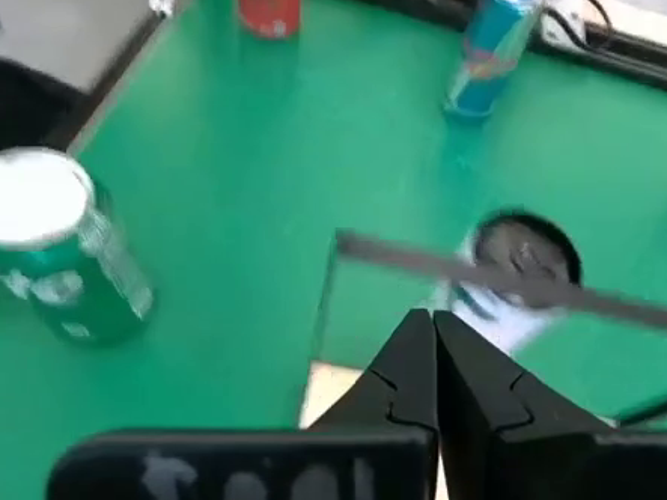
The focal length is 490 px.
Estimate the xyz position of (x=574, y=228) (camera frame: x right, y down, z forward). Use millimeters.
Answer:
(218, -20, 422)

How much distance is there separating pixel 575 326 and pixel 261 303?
241 millimetres

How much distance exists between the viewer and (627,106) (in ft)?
1.713

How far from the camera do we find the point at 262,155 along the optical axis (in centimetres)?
42.8

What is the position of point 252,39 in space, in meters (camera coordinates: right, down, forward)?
(-0.081, -0.213, 0.504)

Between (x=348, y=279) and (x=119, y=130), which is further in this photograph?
(x=119, y=130)

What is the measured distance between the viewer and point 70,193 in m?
0.247

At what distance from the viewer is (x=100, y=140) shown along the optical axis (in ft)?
1.376

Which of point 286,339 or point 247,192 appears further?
point 247,192

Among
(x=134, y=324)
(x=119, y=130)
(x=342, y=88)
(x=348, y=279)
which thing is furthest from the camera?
(x=342, y=88)

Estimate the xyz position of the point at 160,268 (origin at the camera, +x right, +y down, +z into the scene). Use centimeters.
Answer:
(-12.2, 1.3, 36.3)

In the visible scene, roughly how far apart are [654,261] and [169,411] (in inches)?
16.19

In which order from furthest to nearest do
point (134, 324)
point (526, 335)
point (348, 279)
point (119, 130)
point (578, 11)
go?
point (578, 11) → point (119, 130) → point (348, 279) → point (134, 324) → point (526, 335)

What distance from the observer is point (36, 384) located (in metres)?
0.315

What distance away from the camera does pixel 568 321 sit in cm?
36.7

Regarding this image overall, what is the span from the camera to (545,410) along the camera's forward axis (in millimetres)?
61

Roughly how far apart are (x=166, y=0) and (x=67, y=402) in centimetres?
39.4

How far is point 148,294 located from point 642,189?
45.5 centimetres

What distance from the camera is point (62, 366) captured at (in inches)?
12.67

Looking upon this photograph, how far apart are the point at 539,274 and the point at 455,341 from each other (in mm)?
141

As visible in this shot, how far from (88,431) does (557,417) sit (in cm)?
31.1

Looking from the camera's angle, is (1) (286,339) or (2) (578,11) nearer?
(1) (286,339)

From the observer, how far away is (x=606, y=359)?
1.152ft
